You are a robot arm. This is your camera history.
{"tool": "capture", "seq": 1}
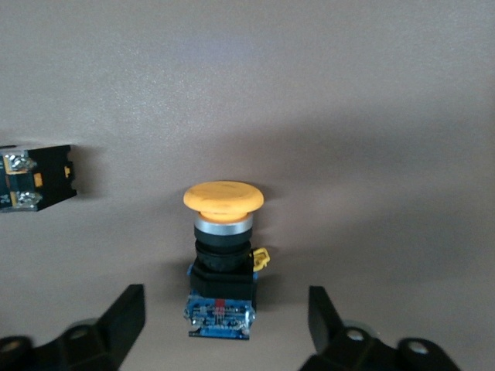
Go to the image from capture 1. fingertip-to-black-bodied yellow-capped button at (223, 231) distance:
4 cm.
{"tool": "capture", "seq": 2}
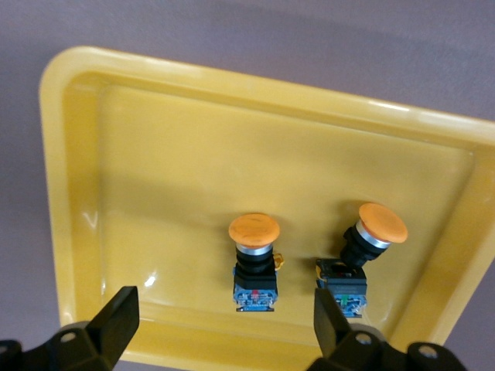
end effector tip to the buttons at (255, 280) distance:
7 cm.
